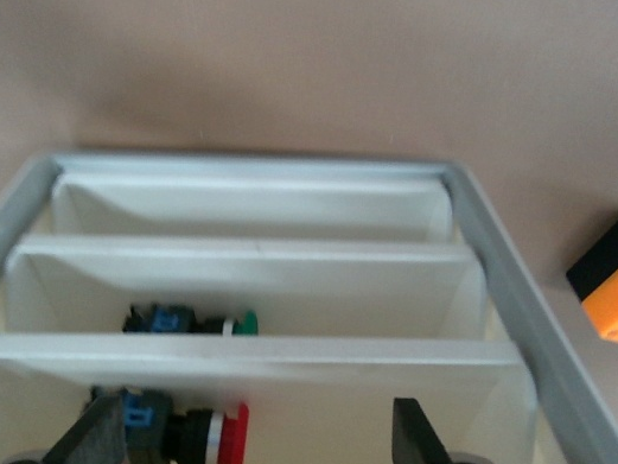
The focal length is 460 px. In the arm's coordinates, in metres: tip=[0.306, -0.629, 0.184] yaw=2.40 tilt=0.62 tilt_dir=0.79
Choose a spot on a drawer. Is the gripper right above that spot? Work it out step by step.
Drawer: pixel (259, 358)
Going straight down, the gripper lands at: (276, 168)
Error right in the picture ≈ -0.003 m
Error up in the picture ≈ -0.012 m
Picture right, in the arm's axes = (cos(yaw), sin(yaw)) = (cos(2.40), sin(2.40)) = (-0.737, 0.675)
Picture up, in the arm's axes = (-sin(yaw), cos(yaw)) = (-0.675, -0.737)
Move = error right · picture right + error up · picture up = -0.003 · (-0.737, 0.675) + (-0.012) · (-0.675, -0.737) = (0.010, 0.007) m
Goal = tip + move = (0.306, -0.629) + (0.010, 0.007) = (0.316, -0.622) m
Distance to move = √(0.010² + 0.007²) = 0.012 m
Lined up (within 0.02 m)? 0.012 < 0.02, so yes
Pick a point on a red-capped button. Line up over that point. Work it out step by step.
Red-capped button: pixel (195, 439)
Going straight down, the gripper lands at: (276, 168)
Error right in the picture ≈ -0.034 m
Error up in the picture ≈ -0.049 m
Picture right, in the arm's axes = (cos(yaw), sin(yaw)) = (cos(2.40), sin(2.40)) = (-0.737, 0.675)
Picture up, in the arm's axes = (-sin(yaw), cos(yaw)) = (-0.675, -0.737)
Move = error right · picture right + error up · picture up = -0.034 · (-0.737, 0.675) + (-0.049) · (-0.675, -0.737) = (0.058, 0.013) m
Goal = tip + move = (0.306, -0.629) + (0.058, 0.013) = (0.364, -0.616) m
Distance to move = √(0.058² + 0.013²) = 0.059 m
Lined up before moving (within 0.02 m)? 0.059 ≥ 0.02, so no
